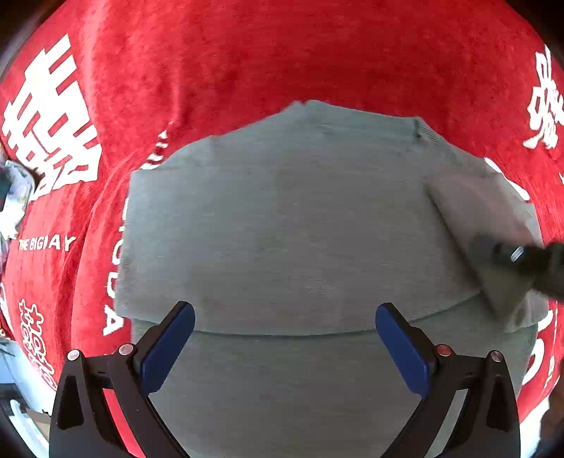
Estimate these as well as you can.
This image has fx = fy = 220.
In this picture, how far from the camera is point column 347, row 294?
14.4 cm

Tell me the distance between the camera and point column 434, row 142.
18.6 cm

Taking depth into account, what's the distance between point column 279, row 158 and point column 434, row 142?
18.0 cm

Please compare point column 267, row 385 and point column 279, row 158 and say which is nearer to the camera.
Point column 267, row 385

